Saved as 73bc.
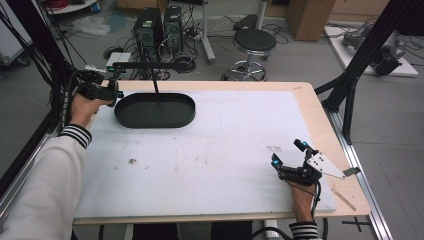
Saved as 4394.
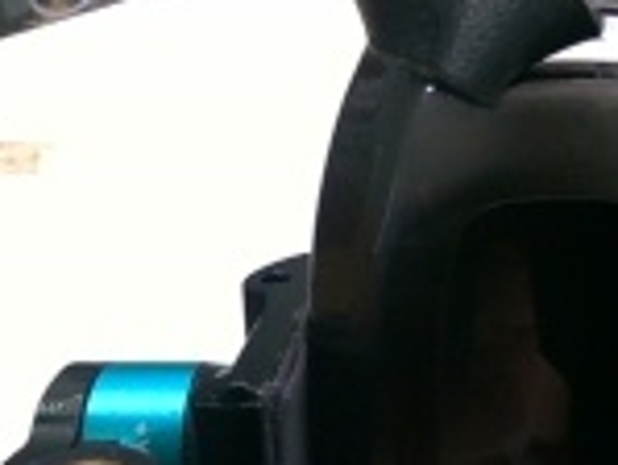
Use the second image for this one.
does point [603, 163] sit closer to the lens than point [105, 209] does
yes
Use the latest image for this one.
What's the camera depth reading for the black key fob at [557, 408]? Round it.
0.08 meters
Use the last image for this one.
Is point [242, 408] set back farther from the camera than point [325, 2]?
no
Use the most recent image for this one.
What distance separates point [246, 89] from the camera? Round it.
0.30 meters
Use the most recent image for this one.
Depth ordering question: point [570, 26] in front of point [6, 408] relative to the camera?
yes
